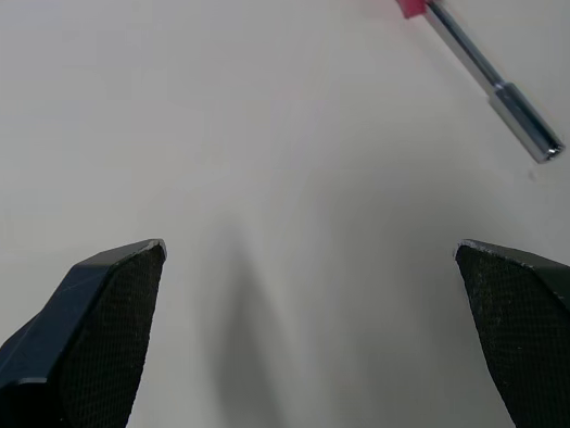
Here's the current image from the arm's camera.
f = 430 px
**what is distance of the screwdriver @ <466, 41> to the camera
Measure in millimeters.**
174

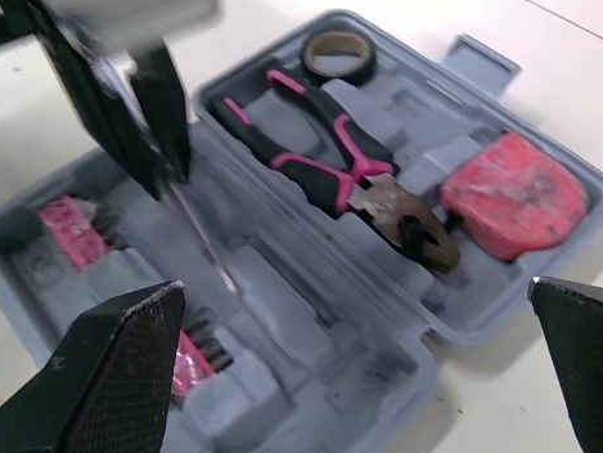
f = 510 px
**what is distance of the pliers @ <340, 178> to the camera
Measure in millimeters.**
244

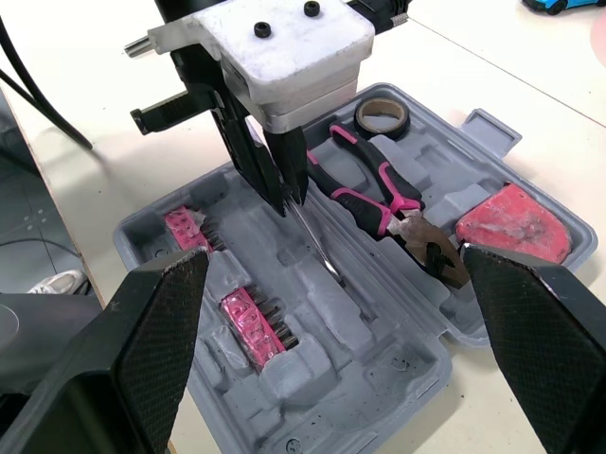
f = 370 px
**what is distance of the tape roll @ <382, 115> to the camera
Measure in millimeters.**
310

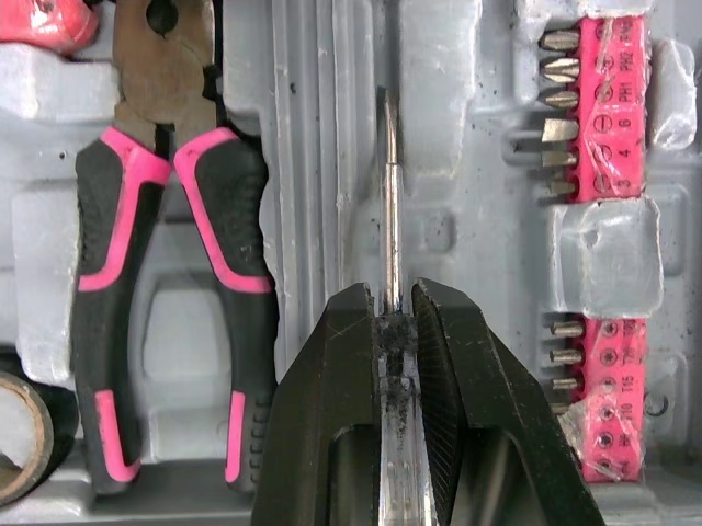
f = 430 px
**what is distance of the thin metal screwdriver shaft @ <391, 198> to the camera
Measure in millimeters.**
115

